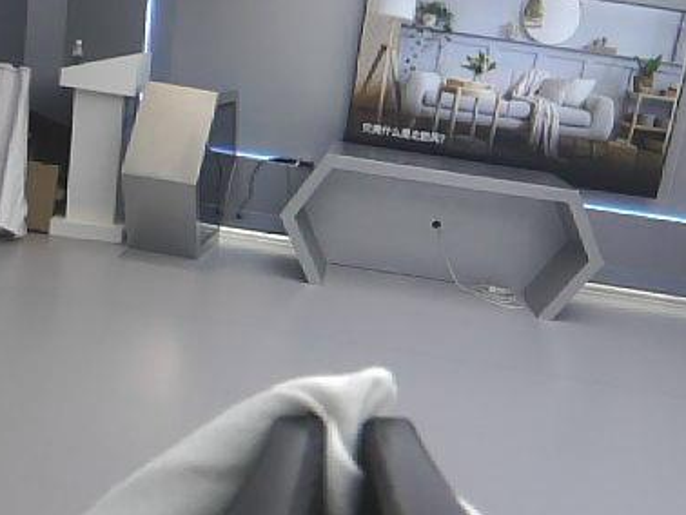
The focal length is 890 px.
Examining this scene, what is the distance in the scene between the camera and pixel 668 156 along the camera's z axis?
459.4cm

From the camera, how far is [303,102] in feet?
15.397

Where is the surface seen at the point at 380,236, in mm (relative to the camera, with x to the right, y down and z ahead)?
(184, -104, 4429)

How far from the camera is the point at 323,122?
4.707 meters

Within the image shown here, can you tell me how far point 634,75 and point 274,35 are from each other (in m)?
1.839

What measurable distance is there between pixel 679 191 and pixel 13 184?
3364 mm

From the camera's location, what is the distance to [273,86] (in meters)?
4.689

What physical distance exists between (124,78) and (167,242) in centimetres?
84.9

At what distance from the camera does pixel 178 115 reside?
431.9 cm

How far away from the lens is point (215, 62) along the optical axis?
4694 mm

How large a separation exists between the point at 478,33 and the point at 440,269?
1220mm

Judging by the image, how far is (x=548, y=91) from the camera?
15.066 ft

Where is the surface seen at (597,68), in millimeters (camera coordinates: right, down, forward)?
(1288, -960, 4562)

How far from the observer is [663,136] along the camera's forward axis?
4.597 m
